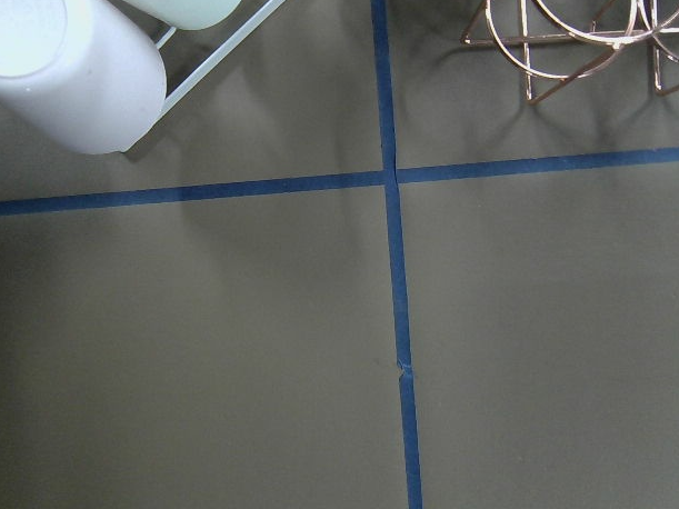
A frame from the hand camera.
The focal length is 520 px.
What distance is the spot at pixel (666, 142) from the camera at, in centimeters? A rough figure will do. About 36 cm
distance camera the spot at pixel (83, 308)
Use centimeters. A rough figure will do. About 36 cm
If I'm looking through this camera, how far away is the spot at pixel (435, 62), in centimeters? A rough figure will do. About 36 cm
